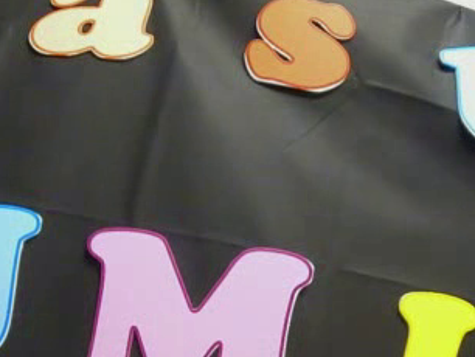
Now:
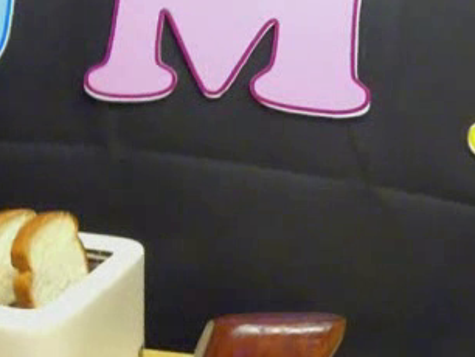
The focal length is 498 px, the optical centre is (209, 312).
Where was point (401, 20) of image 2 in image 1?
[323, 329]
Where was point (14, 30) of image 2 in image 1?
[14, 320]
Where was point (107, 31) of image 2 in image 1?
[88, 340]
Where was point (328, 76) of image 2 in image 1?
out of view
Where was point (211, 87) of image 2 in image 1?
out of view
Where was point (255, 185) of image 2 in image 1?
out of view
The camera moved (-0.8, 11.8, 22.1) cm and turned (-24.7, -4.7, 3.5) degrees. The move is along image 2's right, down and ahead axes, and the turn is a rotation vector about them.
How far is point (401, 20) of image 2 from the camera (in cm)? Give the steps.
Match in image 1: (323, 329)
Lens distortion: too large to triangulate
Estimated depth ≈ 50.3 cm
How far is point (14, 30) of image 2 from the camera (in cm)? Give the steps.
Match in image 1: (14, 320)
Lens distortion: too large to triangulate
Estimated depth ≈ 51.6 cm
